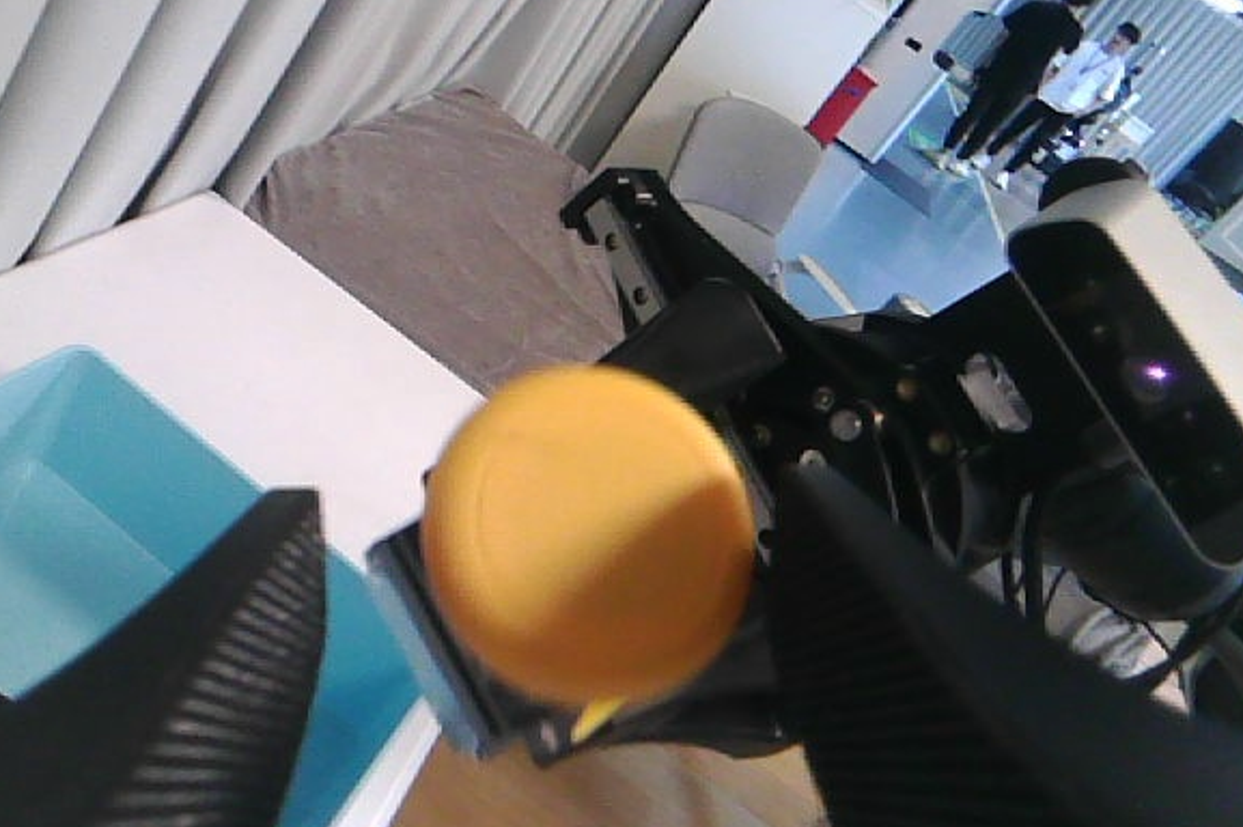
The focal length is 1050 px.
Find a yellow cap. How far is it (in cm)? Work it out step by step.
Location: (589, 530)
Edges: (468, 418), (712, 662)
Apparent size = sqrt((712 - 468)^2 + (662 - 418)^2) = 345 px
Physical size ≈ 3.7 cm
Depth = focal length * physical size / apparent size = 1050 * 3.7 / 345 = 11.3 cm
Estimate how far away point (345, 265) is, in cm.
112.7
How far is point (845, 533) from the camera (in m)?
0.10
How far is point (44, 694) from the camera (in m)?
0.08
